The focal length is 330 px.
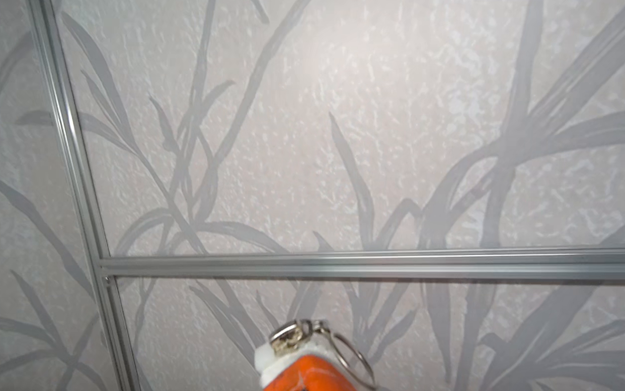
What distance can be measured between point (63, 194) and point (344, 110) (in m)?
0.606

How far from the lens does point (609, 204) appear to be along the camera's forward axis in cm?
38.9

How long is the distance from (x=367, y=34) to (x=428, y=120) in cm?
13.7

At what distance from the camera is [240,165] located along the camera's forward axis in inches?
22.69

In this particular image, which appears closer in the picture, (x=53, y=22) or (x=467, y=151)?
(x=467, y=151)

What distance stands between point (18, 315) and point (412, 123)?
749 mm

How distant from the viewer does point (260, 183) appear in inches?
22.28

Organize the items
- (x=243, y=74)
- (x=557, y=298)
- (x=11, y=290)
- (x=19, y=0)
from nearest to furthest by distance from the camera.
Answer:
(x=557, y=298) → (x=243, y=74) → (x=11, y=290) → (x=19, y=0)

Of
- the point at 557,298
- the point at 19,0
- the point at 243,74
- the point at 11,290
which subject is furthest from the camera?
the point at 19,0

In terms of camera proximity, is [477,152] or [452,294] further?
[452,294]

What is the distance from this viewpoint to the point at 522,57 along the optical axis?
40.4 centimetres

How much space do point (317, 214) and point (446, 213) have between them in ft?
0.620

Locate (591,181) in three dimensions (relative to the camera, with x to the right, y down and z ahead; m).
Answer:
(0.321, -0.014, 0.393)

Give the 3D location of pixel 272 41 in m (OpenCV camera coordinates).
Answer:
(-0.062, -0.216, 0.520)

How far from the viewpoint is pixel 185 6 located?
1.863ft

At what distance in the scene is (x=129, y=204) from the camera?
688mm

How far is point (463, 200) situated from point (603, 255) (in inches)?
5.97

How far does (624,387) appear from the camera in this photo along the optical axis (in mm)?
405

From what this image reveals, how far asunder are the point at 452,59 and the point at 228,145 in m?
0.360

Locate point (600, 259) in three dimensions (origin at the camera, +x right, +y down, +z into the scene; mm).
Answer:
(312, 66, 366)

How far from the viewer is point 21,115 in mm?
640

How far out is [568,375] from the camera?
0.427 meters
